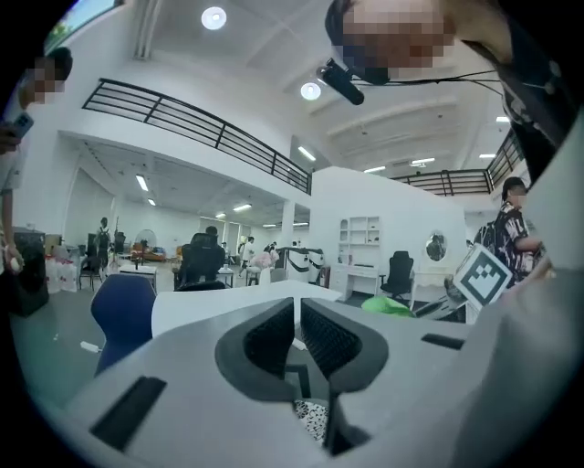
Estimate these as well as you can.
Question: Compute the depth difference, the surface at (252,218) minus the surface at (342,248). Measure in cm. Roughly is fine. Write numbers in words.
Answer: two hundred seventy-four centimetres

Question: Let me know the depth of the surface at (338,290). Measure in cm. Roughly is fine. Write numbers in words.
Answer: two hundred seventy-one centimetres

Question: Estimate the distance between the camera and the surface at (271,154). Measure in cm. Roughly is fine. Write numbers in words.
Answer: three hundred forty-five centimetres

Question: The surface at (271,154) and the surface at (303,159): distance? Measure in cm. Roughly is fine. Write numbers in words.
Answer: three hundred four centimetres

